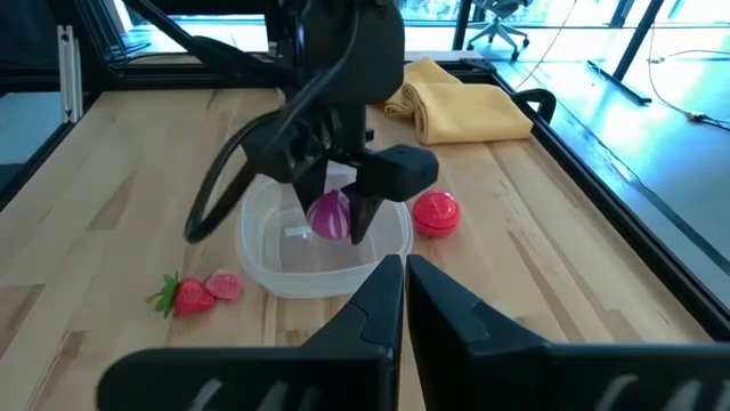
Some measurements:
- How wide is the fruit located at column 224, row 281 where the fingers would close on it in cm? Leave out the unit.
= 3.3
